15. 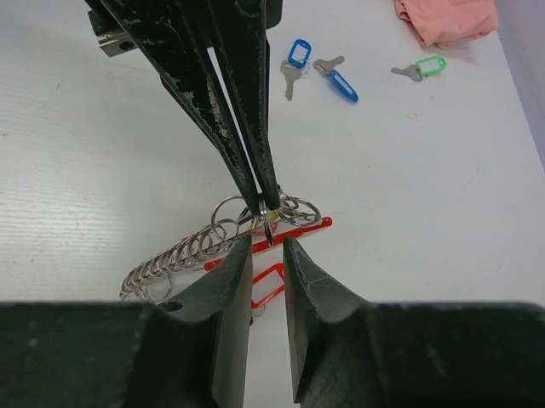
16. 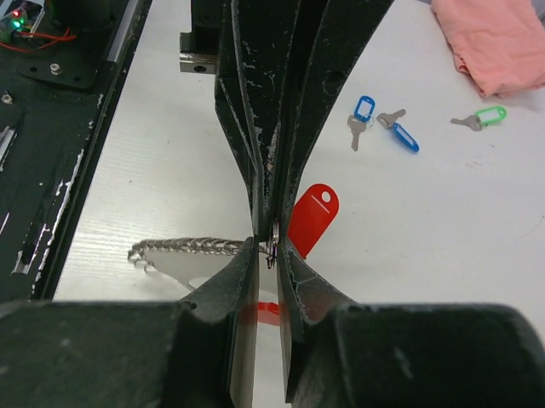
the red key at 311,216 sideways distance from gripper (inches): right: 1
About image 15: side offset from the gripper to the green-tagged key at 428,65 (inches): right: 9
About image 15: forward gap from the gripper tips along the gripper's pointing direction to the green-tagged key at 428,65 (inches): 14
